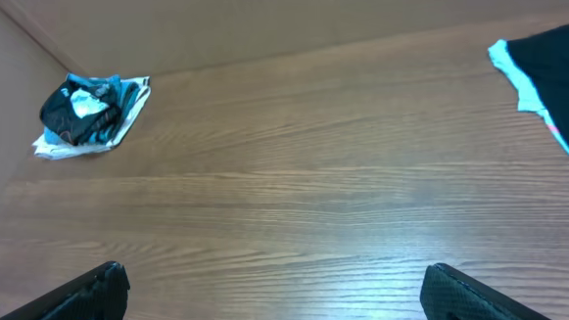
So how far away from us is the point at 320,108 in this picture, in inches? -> 27.3 inches
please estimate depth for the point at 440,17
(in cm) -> 70.9 centimeters
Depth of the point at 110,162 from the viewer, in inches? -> 31.5 inches
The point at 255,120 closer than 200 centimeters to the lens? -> Yes
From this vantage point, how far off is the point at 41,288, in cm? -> 63.0 centimeters
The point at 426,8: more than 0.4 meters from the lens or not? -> Yes
